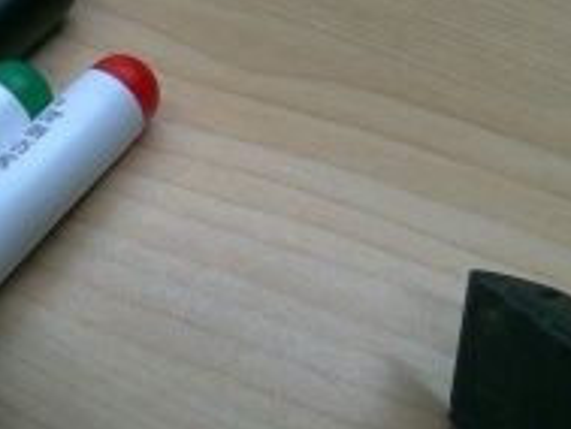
Comparing point (x=560, y=149) and point (x=101, y=412), the more distant object is point (x=560, y=149).
Point (x=373, y=152) lies at roughly 14 centimeters from the camera.
Depth-wise, of point (x=276, y=382) and point (x=164, y=37), the nearer is point (x=276, y=382).
The distance from the camera to point (x=379, y=391) is 11 centimeters.
The distance of point (x=101, y=412) from point (x=373, y=152) is about 7 centimeters.
The camera sees point (x=515, y=358) at a depth of 8 centimeters.
